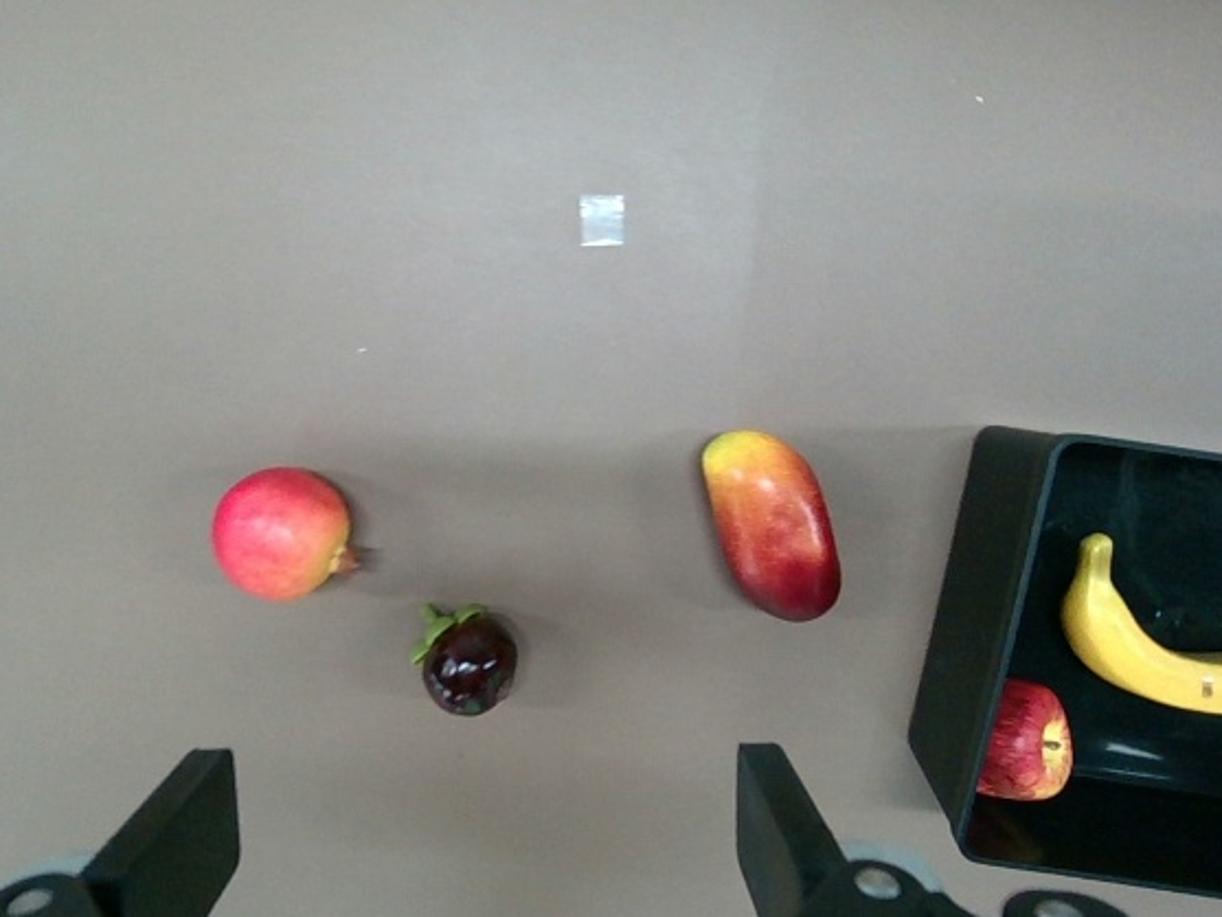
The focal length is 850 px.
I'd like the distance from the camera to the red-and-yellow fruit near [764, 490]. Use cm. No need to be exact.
Maybe 48 cm.

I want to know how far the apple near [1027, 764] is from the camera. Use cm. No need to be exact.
It's 49 cm away.

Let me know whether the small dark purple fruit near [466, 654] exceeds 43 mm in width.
yep

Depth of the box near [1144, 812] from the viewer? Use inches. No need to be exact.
The depth is 21 in.

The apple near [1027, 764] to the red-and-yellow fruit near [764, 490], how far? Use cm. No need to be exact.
About 23 cm apart.

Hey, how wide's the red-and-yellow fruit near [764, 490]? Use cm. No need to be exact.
6 cm or so.

